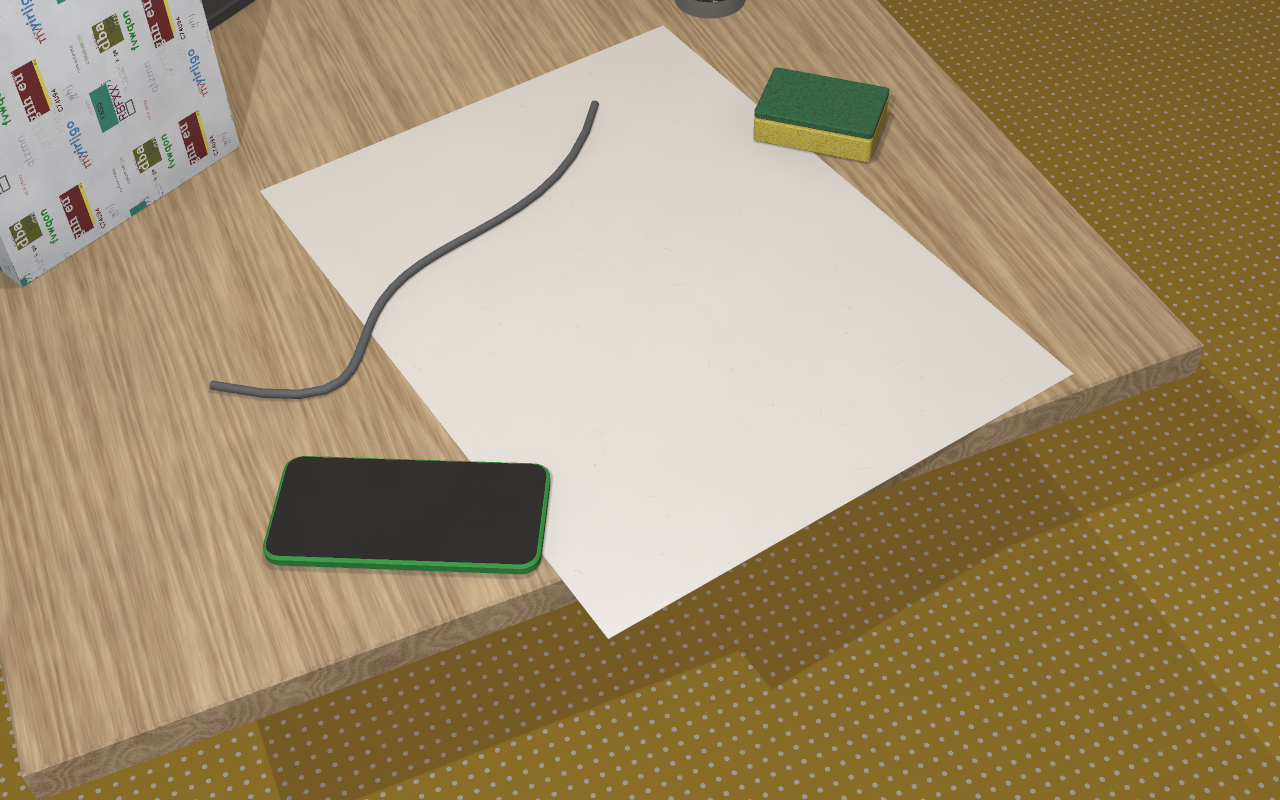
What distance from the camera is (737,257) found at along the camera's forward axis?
1054mm

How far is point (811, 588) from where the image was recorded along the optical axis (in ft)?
5.518

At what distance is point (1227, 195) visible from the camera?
6.853 ft

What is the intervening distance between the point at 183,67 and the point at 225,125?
64 millimetres

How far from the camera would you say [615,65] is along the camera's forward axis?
3.937 ft

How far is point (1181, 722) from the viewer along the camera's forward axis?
5.133 feet

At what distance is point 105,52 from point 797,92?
47.1 centimetres

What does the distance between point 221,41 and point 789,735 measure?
84.5 centimetres

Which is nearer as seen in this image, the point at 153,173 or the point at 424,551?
the point at 424,551

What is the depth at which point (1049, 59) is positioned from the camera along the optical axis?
2.296 m

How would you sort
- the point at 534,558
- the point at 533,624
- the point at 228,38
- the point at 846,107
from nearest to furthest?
the point at 534,558
the point at 846,107
the point at 228,38
the point at 533,624

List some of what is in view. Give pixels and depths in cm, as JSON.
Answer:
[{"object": "sponge", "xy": [821, 114], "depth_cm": 111.0}]

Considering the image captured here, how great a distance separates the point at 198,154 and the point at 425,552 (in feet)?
1.301

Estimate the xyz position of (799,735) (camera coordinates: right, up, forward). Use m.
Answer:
(0.158, -0.333, 1.564)

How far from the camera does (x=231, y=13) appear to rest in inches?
49.24

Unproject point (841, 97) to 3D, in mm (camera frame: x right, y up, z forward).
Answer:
(144, 216, 1123)

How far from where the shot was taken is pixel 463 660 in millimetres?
1631

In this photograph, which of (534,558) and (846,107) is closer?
(534,558)
